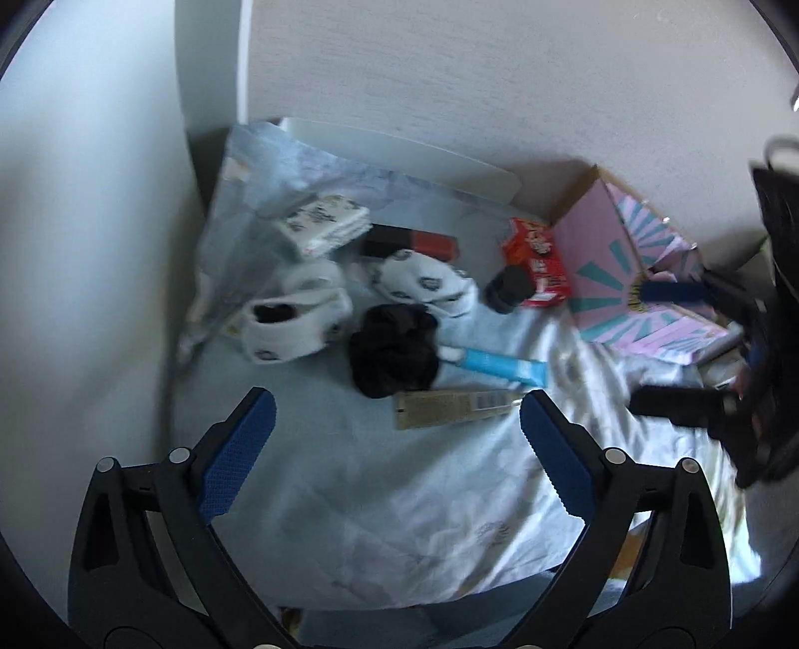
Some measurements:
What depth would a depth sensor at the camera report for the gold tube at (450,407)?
19.9cm.

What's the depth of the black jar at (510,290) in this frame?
23.8cm.

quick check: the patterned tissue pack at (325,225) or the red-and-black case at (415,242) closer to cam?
The patterned tissue pack.

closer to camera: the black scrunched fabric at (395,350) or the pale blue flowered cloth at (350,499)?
The pale blue flowered cloth.

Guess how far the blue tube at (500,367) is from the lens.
22.0cm.

